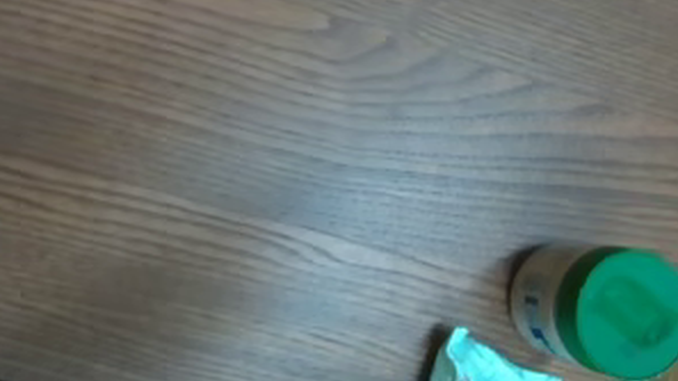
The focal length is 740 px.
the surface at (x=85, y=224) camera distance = 40 cm.
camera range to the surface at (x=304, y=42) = 43 cm.
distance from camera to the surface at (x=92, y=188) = 40 cm.
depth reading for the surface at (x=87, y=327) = 40 cm.
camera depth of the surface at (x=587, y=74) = 45 cm.
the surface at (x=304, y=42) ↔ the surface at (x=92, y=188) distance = 14 cm.
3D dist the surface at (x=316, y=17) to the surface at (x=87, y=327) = 21 cm.
